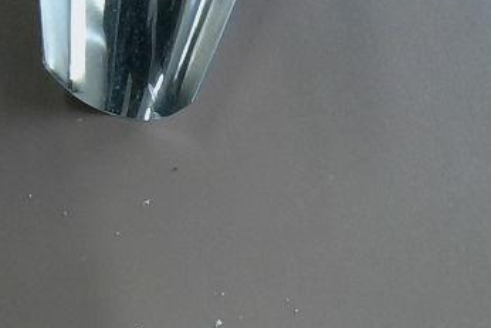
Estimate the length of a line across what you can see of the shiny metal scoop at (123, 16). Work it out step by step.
True size ≈ 8.1 cm
Edge pixels: (40, 16), (230, 16)
Size in the image = 230 − 40 = 190 px
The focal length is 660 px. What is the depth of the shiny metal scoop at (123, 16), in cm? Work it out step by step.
Depth = focal length × true size ÷ size in the image = 660 × 8.1 ÷ 190 = 28.1 cm
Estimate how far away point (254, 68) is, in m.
0.31
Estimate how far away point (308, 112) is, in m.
0.31
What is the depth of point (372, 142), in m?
0.31
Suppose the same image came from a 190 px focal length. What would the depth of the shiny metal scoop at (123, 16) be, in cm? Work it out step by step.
Depth = focal length × true size ÷ size in the image = 190 × 8.1 ÷ 190 = 8.1 cm
